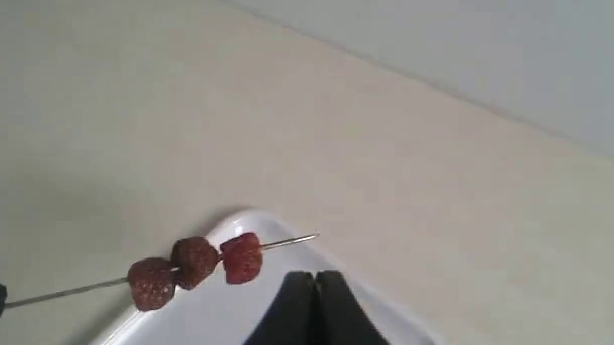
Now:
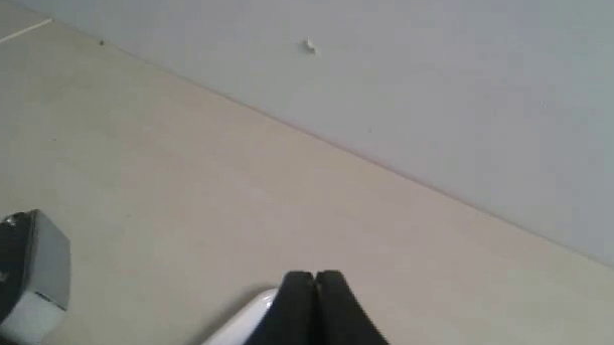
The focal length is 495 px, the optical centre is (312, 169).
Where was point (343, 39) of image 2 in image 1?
out of view
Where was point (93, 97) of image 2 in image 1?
[26, 1]
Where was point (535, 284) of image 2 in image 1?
[550, 195]
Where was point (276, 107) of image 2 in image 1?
[244, 4]
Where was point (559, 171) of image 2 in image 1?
[584, 60]
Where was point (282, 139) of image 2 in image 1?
[253, 43]
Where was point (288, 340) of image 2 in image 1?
on the gripper
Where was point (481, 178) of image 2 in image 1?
[488, 76]
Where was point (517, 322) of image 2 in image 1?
[530, 239]
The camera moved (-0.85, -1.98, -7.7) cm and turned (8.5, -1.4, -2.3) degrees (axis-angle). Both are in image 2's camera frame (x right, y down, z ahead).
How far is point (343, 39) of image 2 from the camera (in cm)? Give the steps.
Match in image 1: out of view, so can't triangulate
Depth: about 53.2 cm
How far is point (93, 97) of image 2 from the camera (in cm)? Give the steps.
Match in image 1: (26, 1)
Lens distortion: small
Corrected for the turn = (26, 1) rotated by (-8.5, 1.4, 2.3) degrees = (58, 71)
Parallax in x = 58 - 93 = -35 px
Pixels from centre = 58 - 312 = -254 px
Depth = (focal length * move right - pixels from centre * move ahead) / parallax = (495 * (-0.85) - (-254) * (-7.7)) / (-35) = (-420.75 - 1955.8) / (-35) = -2376.55 / (-35) = 67.9 cm
